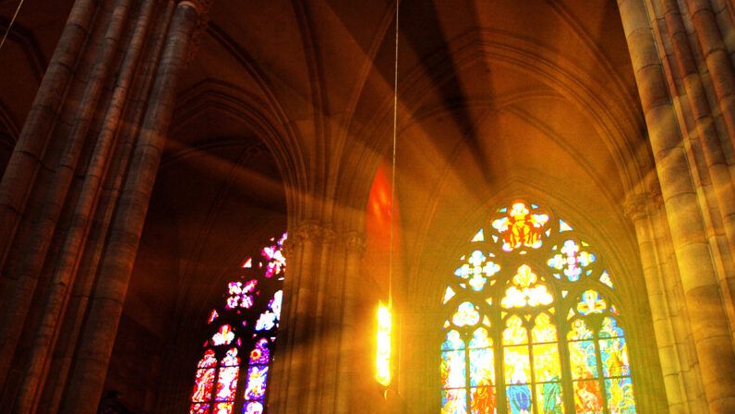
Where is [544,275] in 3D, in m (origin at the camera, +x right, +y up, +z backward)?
(3.86, -1.50, -15.68)

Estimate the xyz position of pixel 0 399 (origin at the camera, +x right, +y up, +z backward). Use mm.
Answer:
(-2665, -1399, -5295)

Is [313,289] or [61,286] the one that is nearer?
[61,286]

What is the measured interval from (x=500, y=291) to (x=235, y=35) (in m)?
7.70

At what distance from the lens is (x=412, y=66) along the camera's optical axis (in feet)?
46.1

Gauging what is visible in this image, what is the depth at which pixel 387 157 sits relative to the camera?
15.1 metres

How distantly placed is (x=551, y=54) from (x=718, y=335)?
380 inches

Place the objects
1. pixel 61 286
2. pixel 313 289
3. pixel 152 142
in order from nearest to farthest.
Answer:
pixel 61 286 < pixel 152 142 < pixel 313 289

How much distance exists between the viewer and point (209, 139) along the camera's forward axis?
15.9m

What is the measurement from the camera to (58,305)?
588cm

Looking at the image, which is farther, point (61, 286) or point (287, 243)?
point (287, 243)

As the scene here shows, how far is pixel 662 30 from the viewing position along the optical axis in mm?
6029

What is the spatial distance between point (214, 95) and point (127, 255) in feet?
27.4

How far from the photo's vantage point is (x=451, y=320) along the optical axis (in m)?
15.7

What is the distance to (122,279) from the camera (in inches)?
248

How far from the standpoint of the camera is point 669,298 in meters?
10.5

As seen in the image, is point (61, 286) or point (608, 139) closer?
point (61, 286)

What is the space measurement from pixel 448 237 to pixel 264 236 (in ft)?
14.5

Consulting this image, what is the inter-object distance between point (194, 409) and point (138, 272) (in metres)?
3.41

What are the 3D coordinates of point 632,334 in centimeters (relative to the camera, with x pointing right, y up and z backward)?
(525, -254, -1417)

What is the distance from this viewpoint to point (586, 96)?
13384mm

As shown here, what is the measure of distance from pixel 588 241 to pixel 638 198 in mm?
3771

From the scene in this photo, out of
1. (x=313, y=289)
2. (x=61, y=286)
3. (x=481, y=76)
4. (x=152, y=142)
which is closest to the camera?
(x=61, y=286)
